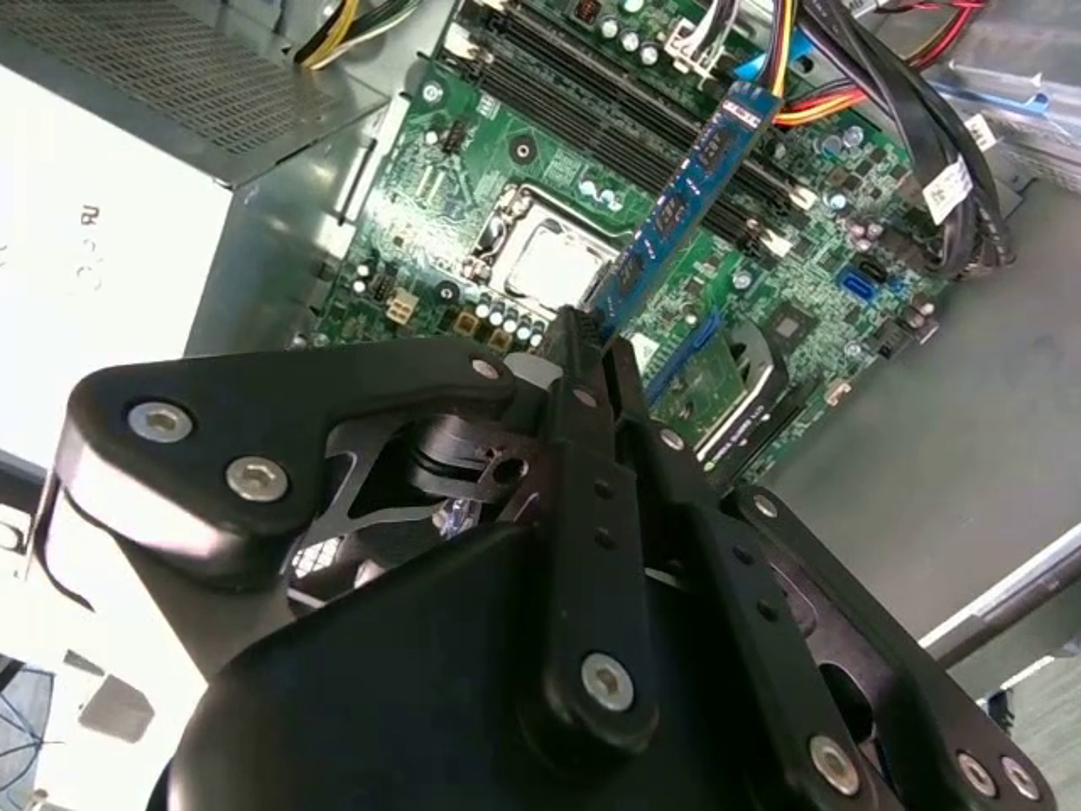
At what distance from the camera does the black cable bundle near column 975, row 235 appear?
23.8 cm.
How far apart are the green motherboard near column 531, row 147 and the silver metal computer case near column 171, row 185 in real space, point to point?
16.2 cm.
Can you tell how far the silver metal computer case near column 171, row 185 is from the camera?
15.6 cm.
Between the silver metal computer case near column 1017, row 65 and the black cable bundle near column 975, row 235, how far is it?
7.5 cm.
